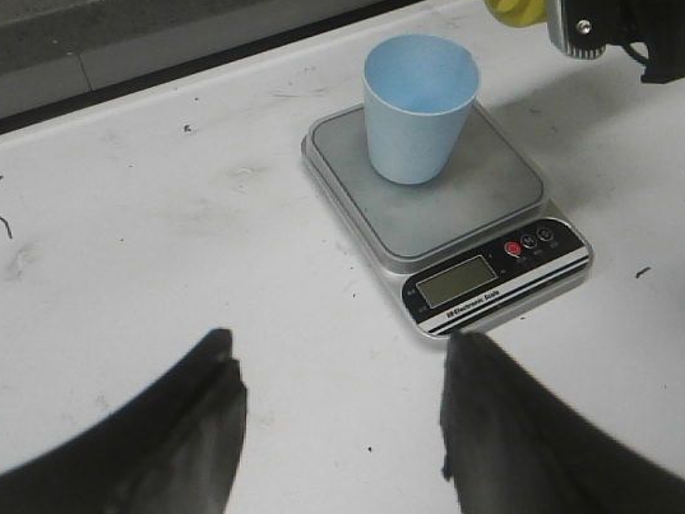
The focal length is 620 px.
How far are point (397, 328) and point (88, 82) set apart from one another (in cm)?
32.9

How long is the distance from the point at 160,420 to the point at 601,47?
29.3cm

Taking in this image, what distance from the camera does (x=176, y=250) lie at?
453 mm

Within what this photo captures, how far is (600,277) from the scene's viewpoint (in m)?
0.451

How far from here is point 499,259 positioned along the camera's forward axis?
431 mm

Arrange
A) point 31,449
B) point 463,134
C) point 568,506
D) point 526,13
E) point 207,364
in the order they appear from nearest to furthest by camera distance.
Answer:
point 568,506, point 207,364, point 526,13, point 31,449, point 463,134

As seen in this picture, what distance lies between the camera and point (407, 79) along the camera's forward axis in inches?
16.76

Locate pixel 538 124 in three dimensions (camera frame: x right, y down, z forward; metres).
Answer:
(0.170, -0.115, 0.536)

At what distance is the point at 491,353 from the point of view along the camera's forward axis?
0.106 meters

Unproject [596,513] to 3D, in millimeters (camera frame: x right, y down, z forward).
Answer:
(27, 27, 68)

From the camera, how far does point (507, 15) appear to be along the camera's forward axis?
0.356 meters

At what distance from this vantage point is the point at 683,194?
497 mm

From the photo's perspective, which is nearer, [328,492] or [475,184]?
[328,492]

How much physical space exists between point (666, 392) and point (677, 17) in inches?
9.04

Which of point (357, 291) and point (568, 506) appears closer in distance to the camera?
point (568, 506)

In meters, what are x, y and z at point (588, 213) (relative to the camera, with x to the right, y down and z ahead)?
(0.191, -0.034, 0.483)

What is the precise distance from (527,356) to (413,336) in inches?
2.98

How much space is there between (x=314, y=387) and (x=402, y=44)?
0.230m

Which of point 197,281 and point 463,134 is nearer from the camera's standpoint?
point 197,281

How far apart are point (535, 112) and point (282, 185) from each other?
0.234 m

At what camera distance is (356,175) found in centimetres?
44.8

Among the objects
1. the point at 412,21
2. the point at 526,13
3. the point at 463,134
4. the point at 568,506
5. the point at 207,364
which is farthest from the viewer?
the point at 412,21

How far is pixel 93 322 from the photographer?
16.56 inches
